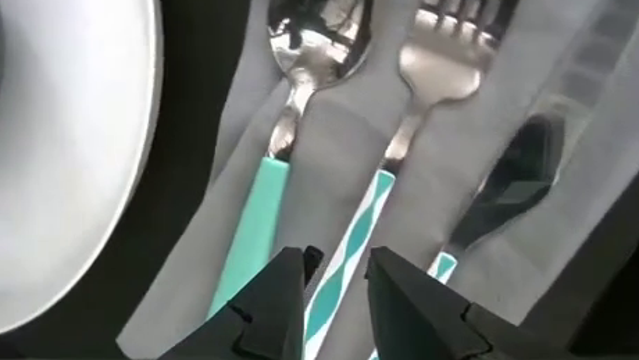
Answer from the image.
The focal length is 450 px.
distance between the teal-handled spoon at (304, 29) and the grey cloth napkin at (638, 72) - 10.6cm
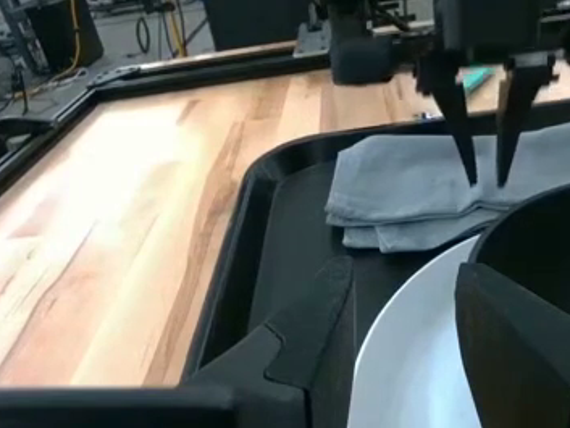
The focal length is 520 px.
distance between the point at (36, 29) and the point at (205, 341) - 427.3cm
